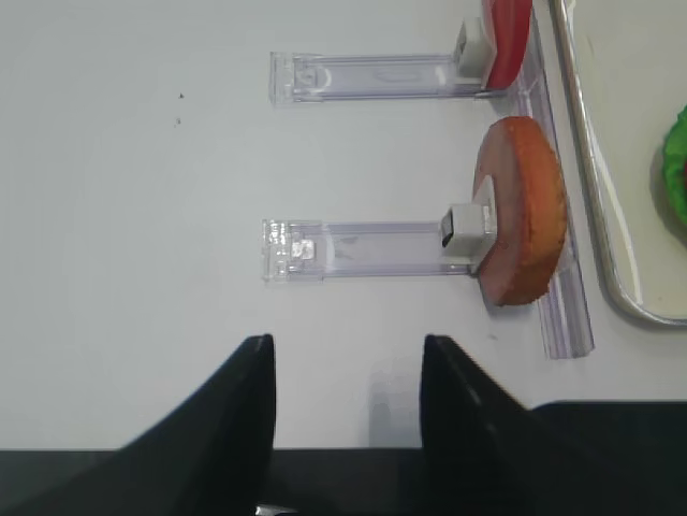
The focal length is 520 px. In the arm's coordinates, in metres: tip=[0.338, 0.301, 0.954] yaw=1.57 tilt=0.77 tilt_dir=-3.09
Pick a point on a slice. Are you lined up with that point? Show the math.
Slice: pixel (516, 153)
Going straight down, the gripper lands at: (359, 411)
Offset right in the image: about 0.075 m
Offset up in the image: about 0.104 m
Image right, in the arm's axes = (cos(yaw), sin(yaw)) = (cos(1.57), sin(1.57)) = (0.001, 1.000)
Image up, in the arm's axes = (-sin(yaw), cos(yaw)) = (-1.000, 0.001)
Move = offset right * image right + offset up * image up = 0.075 * (0.001, 1.000) + 0.104 * (-1.000, 0.001) = (-0.104, 0.075) m
New position = tip + move = (0.338, 0.301) + (-0.104, 0.075) = (0.234, 0.376) m
Distance to move = sqrt((-0.104)^2 + 0.075^2) = 0.128 m
Lined up (within 0.02 m)? 0.128 >= 0.02, so no
